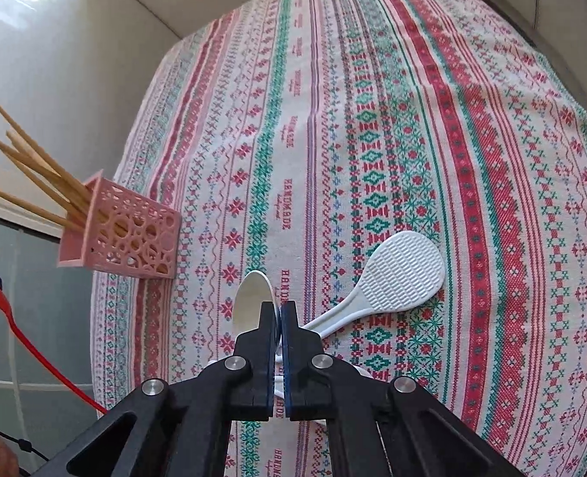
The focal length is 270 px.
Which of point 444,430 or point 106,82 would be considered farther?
point 106,82

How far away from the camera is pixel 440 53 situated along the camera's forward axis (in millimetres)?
184

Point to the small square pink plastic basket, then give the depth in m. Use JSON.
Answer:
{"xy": [127, 236], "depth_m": 0.190}

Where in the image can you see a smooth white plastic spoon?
[253, 303]

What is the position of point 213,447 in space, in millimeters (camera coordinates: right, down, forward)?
(-17, 47, 44)

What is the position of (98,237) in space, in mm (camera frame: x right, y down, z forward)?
(-147, -1, 161)

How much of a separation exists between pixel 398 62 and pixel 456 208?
0.515 ft

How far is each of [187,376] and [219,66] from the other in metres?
0.393

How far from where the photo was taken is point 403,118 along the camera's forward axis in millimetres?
182

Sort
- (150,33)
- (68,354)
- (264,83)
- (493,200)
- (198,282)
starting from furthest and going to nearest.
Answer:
(150,33) > (68,354) > (264,83) > (198,282) > (493,200)

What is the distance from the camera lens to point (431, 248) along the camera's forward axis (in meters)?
0.154

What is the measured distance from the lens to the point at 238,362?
2.96 inches

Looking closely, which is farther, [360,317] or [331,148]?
[331,148]

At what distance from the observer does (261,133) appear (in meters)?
0.239

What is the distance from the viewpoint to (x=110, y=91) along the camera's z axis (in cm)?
53.9

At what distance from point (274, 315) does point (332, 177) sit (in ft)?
0.402

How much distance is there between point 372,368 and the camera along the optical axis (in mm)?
152

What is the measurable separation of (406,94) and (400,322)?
17.4 centimetres

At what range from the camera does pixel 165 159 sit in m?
0.302
